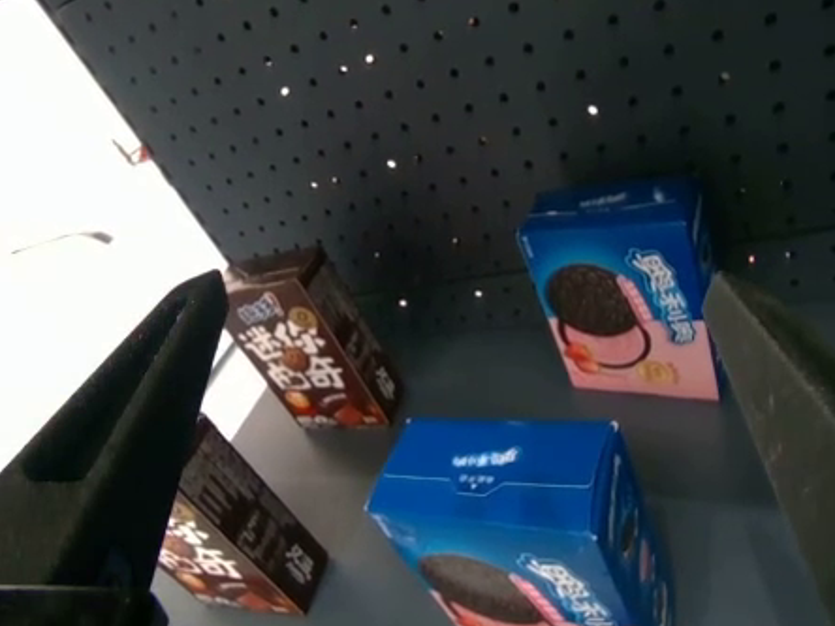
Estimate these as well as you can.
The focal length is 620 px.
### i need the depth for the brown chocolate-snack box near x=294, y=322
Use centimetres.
44.3 cm

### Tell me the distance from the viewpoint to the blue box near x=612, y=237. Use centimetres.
33.1 cm

